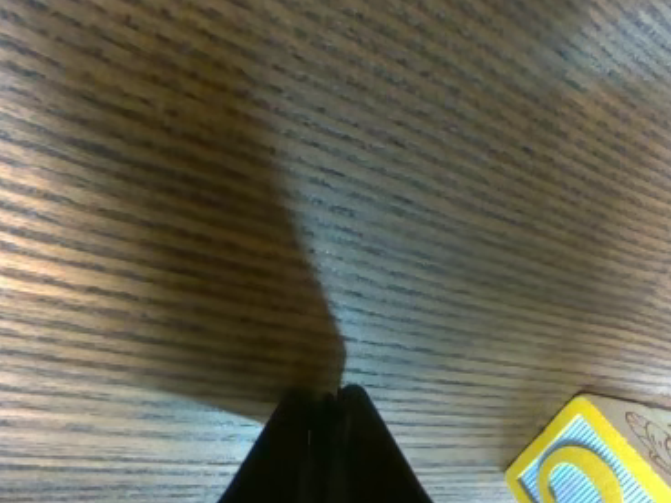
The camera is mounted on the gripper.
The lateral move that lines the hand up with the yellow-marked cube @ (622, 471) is 59 millimetres to the right.
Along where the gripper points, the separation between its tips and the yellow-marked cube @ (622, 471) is 11 millimetres.
